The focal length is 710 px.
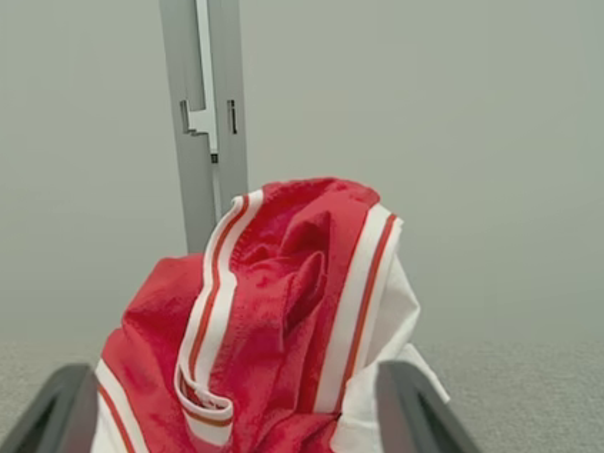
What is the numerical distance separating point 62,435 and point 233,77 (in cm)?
70.5

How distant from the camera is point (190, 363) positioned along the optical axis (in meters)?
0.286

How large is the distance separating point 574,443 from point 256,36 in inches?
20.64

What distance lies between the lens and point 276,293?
0.305m

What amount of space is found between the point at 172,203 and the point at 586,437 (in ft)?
1.801

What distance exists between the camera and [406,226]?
0.795 m

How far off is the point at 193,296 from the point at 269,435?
0.075 meters

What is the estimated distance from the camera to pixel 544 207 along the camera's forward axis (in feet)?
2.582

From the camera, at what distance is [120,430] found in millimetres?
312

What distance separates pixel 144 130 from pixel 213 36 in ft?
0.413

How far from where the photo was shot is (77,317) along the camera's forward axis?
854 millimetres

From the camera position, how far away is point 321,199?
1.118 feet

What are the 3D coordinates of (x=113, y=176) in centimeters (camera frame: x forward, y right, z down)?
(81.0, -21.7, -5.7)

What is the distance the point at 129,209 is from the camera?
32.29 inches

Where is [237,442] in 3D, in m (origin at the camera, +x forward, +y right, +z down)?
(0.287, -0.026, 0.091)

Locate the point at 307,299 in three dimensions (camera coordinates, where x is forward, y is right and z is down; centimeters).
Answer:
(31.8, 0.2, 3.3)

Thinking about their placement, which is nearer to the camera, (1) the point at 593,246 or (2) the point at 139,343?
(2) the point at 139,343

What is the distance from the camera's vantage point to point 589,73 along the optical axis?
2.456 ft

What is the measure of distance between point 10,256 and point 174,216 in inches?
8.65
